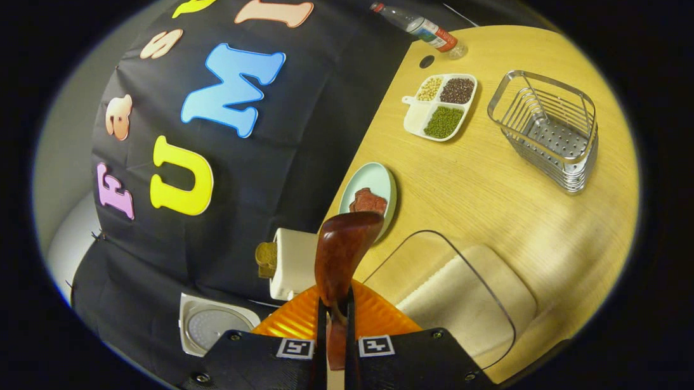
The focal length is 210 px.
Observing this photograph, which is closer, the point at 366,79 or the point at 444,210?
the point at 444,210

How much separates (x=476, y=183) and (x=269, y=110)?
59.5 cm

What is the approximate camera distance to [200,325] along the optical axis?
29.7cm

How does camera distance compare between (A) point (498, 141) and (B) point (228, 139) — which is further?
(B) point (228, 139)

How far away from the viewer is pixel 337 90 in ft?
1.851

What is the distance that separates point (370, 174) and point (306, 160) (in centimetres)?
27.6

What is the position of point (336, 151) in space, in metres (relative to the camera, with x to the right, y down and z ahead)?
(-0.034, -0.167, 0.668)

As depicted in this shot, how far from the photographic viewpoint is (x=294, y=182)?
691mm

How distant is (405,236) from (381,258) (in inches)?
3.02

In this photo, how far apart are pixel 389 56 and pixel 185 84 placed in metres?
0.714

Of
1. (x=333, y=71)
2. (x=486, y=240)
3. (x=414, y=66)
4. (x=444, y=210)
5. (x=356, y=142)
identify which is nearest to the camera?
(x=486, y=240)

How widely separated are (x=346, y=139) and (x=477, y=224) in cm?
52.9

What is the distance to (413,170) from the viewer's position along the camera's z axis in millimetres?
370

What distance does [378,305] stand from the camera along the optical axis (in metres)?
0.103

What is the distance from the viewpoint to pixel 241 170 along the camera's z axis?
2.047 ft

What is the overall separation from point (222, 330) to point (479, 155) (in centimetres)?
68.4

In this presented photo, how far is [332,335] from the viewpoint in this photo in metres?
0.084

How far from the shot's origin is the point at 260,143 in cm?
59.8

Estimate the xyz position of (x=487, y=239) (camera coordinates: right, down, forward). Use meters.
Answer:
(0.176, 0.061, 0.202)

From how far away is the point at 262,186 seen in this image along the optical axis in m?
0.669

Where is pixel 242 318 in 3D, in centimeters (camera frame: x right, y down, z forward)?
(-26.0, 36.0, 37.4)

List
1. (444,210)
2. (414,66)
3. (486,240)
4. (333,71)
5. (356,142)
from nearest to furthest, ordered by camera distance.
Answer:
(486,240) → (444,210) → (414,66) → (333,71) → (356,142)

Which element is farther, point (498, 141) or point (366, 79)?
point (366, 79)
